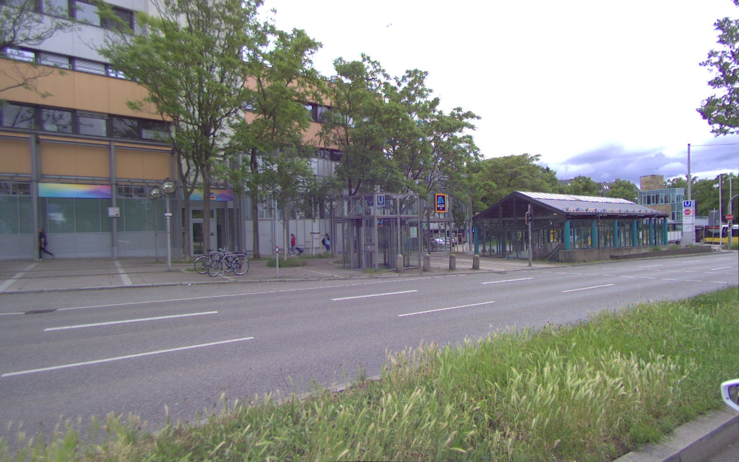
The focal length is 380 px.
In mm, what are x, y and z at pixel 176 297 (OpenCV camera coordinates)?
(-5650, 1773, 10939)

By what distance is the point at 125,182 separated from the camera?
856 inches

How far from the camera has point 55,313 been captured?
8.78 meters

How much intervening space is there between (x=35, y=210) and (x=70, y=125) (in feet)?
17.0

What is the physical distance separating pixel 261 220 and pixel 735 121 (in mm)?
26108

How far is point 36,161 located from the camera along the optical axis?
21.1m

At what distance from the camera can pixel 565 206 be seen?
2400 centimetres

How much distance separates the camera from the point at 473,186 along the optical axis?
31700mm

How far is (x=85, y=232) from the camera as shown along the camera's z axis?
2267cm

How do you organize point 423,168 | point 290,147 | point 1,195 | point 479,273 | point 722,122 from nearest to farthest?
point 722,122 < point 479,273 < point 290,147 < point 1,195 < point 423,168

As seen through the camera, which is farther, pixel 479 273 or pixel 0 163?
pixel 0 163

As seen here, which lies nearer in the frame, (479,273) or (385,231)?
(479,273)

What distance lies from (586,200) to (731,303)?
2497cm

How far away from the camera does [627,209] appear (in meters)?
29.5

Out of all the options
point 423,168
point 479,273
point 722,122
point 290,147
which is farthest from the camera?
point 423,168

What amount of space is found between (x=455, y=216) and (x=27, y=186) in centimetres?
2968

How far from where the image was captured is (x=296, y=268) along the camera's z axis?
697 inches

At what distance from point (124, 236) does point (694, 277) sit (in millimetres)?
28751

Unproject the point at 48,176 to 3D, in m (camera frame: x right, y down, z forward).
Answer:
(-18.48, -3.16, 21.65)

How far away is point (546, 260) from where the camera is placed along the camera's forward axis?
900 inches

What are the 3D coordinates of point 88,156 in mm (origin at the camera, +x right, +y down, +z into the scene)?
(-16987, -4415, 22657)

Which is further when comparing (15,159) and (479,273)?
(15,159)

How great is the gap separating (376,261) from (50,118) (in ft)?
83.2
